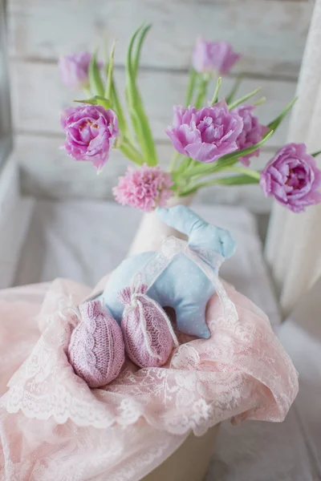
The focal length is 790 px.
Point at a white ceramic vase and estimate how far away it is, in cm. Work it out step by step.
Location: (156, 229)
Endpoints: (128, 255), (193, 195)
Apparent size = √((193 - 128)² + (255 - 195)²) = 88 px
True size ≈ 10.3 cm
Distance = focal length · true size / apparent size = 790 · 10.3 / 88 = 92.5 cm
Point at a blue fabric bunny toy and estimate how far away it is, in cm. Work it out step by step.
Location: (178, 272)
Endpoints: (119, 322), (213, 226)
Apparent size = √((213 - 119)² + (322 - 226)²) = 134 px
True size ≈ 13.4 cm
Distance = focal length · true size / apparent size = 790 · 13.4 / 134 = 79.0 cm
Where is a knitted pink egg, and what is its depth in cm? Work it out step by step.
Location: (96, 345)
Endpoints: (94, 301), (99, 386)
Apparent size = √((99 - 94)² + (386 - 301)²) = 85 px
True size ≈ 7.7 cm
Distance = focal length · true size / apparent size = 790 · 7.7 / 85 = 71.6 cm
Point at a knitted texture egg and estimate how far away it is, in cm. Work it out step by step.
Location: (145, 328)
Endpoints: (132, 285), (158, 366)
Apparent size = √((158 - 132)² + (366 - 285)²) = 85 px
True size ≈ 7.9 cm
Distance = focal length · true size / apparent size = 790 · 7.9 / 85 = 73.4 cm
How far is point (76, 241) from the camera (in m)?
1.11
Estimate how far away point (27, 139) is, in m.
1.16
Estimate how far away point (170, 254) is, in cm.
78.4
